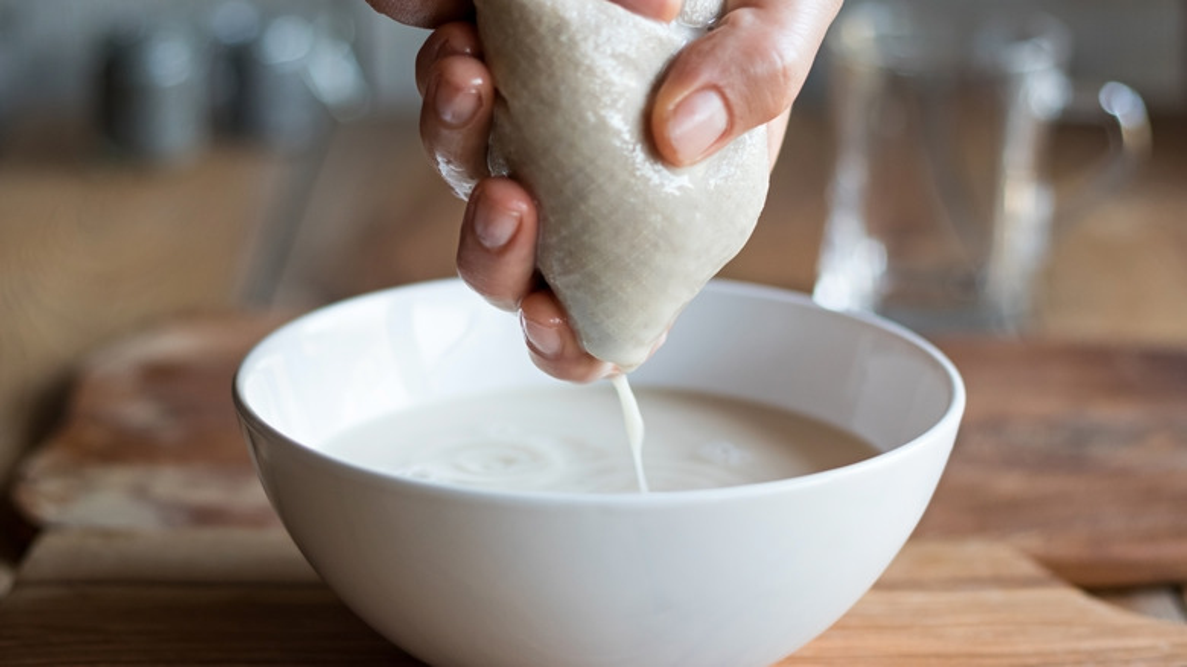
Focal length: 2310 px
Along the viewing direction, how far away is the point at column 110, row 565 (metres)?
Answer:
0.833 m
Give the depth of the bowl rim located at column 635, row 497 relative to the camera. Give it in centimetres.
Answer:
65.9 cm
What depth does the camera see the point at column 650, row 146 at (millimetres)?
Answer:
693 mm
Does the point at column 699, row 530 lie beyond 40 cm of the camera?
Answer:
yes
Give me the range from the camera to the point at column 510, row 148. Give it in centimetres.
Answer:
69.9 cm
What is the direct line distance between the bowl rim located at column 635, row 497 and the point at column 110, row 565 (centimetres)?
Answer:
25.8 cm
